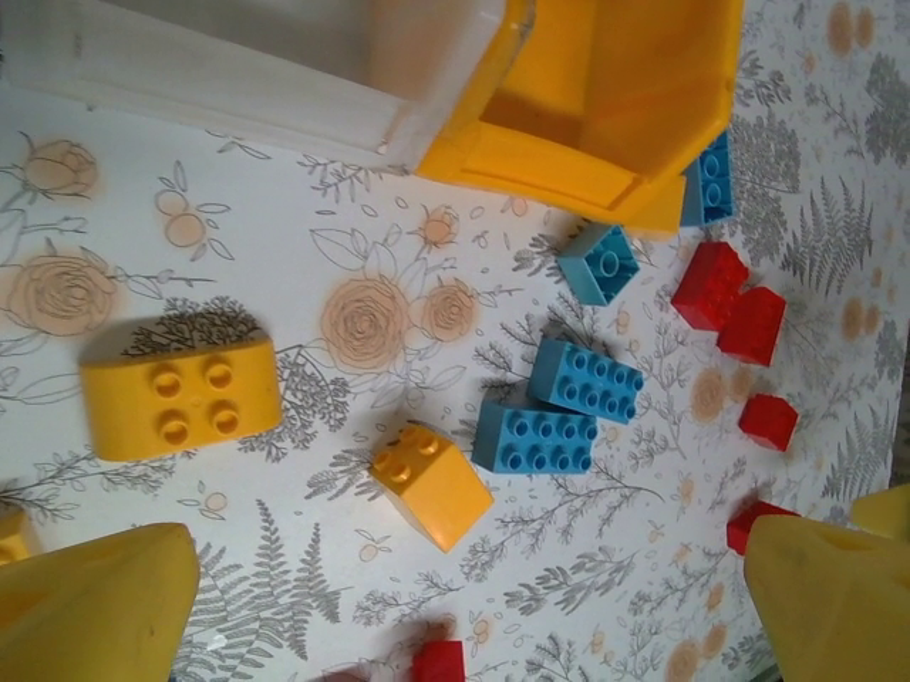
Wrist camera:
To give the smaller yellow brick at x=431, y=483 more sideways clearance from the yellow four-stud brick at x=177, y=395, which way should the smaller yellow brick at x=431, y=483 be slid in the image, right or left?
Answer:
right
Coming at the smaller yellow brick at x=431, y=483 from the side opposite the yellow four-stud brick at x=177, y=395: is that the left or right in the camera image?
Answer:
right
